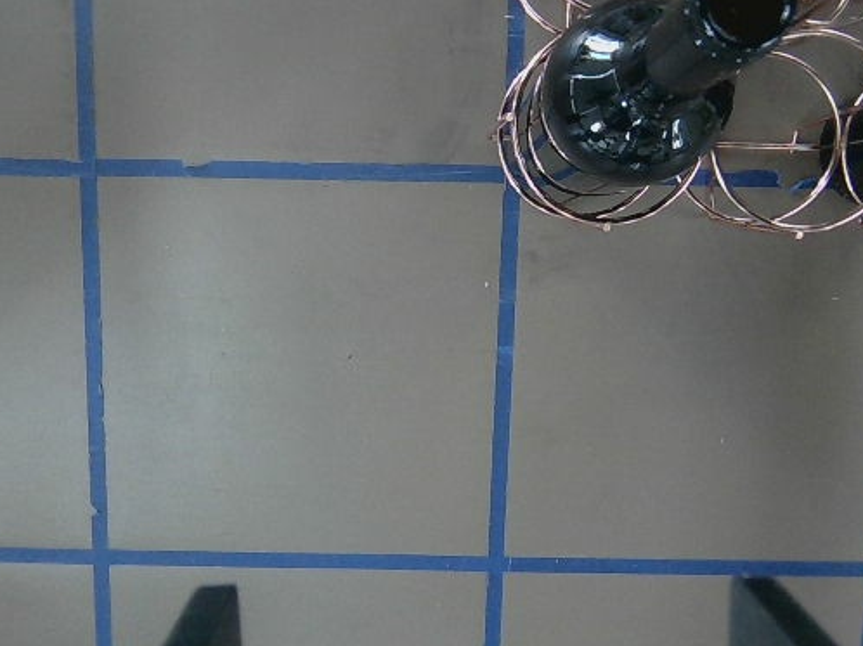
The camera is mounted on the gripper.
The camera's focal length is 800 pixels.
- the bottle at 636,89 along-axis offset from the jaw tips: 12.5 cm
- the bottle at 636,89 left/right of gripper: right
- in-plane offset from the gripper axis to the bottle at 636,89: right by 6.2 cm and up by 12.0 cm
